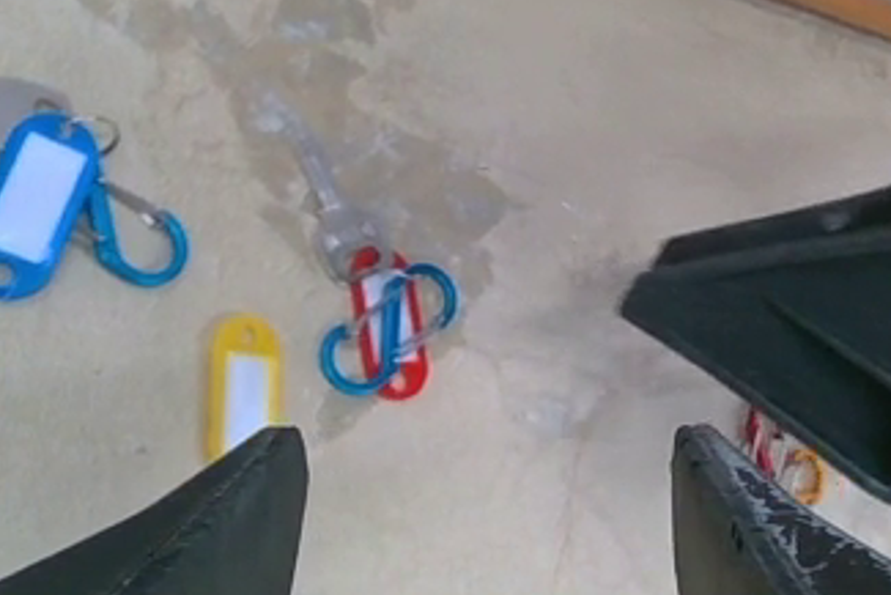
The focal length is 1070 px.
Question: A crop window starts centred on the image; to move it farther from the blue carabiner clip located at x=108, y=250, should it slide left or right? Return JSON.
Answer: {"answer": "right"}

Question: In the camera image, does the blue-tagged key located at x=47, y=168 fail to be on the gripper's right? Return JSON.
Answer: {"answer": "yes"}

Question: If someone wants the gripper to back off from the blue-tagged key located at x=47, y=168, which way, right or left, should they move it in the camera's view? Return JSON.
Answer: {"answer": "right"}

